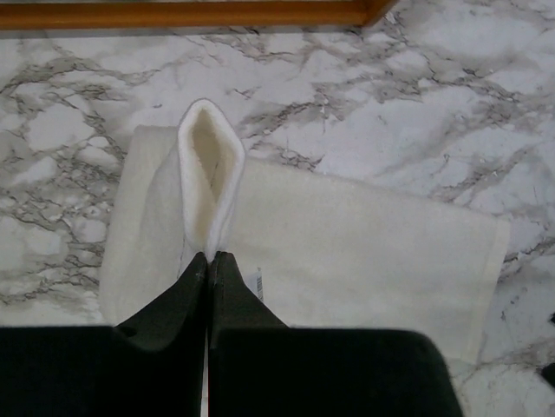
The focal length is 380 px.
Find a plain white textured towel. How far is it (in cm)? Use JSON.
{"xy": [371, 256], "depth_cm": 37.5}
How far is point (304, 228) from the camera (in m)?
0.366
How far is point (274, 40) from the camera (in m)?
0.361
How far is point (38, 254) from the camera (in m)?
0.338
